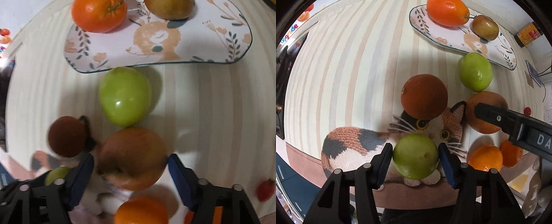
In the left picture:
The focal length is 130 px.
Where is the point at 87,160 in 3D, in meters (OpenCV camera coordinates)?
(-0.041, 0.039, 0.095)

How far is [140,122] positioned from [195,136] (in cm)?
6.6

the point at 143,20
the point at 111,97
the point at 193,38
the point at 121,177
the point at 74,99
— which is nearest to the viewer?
the point at 121,177

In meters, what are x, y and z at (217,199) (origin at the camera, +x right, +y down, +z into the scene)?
(0.050, 0.051, 0.056)

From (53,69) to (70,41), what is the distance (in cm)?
7.9

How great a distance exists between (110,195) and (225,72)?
0.22 metres

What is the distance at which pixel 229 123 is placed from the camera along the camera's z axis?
0.12 m

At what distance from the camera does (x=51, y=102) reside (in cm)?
20.6

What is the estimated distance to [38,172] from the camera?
0.21 m

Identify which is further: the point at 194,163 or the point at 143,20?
the point at 143,20

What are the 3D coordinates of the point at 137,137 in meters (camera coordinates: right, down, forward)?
(-0.001, 0.021, 0.106)

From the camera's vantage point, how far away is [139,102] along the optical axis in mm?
117

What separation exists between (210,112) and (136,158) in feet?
0.32

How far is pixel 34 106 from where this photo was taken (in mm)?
227

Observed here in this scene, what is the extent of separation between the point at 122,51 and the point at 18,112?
1.122 ft

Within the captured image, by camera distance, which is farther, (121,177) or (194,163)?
(194,163)

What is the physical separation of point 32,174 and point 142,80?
0.34 metres

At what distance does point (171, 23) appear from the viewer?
5.82 inches

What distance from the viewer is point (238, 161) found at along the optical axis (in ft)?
0.38

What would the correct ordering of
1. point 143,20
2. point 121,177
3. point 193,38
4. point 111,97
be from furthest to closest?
point 143,20
point 193,38
point 111,97
point 121,177

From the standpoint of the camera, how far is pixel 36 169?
0.21m

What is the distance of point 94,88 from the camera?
0.587 feet

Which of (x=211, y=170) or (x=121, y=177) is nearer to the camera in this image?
(x=121, y=177)
